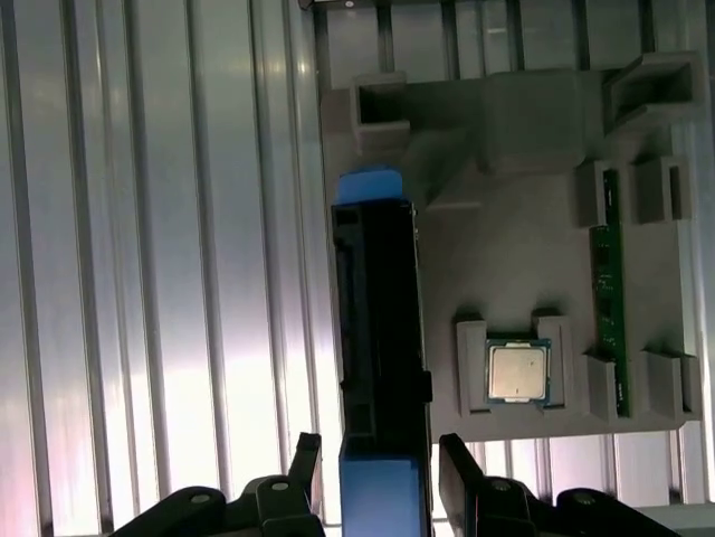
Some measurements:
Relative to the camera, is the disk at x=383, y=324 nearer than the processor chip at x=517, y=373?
Yes.
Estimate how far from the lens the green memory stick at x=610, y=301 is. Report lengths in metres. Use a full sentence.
The depth of the green memory stick at x=610, y=301 is 0.245 metres.
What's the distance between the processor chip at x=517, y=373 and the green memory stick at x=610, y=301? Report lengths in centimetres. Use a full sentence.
Taking depth into account, the processor chip at x=517, y=373 and the green memory stick at x=610, y=301 are 6.5 centimetres apart.
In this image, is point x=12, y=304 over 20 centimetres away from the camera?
Yes.
